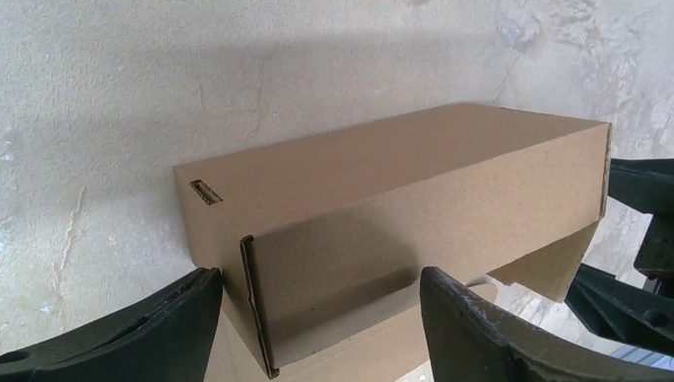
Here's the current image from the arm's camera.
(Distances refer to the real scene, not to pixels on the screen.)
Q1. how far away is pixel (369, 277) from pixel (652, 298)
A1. Just about 16.4 centimetres.

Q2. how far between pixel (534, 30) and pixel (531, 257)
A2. Around 16.1 centimetres, point to point.

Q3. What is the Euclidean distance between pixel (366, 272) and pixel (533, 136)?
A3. roughly 10.0 centimetres

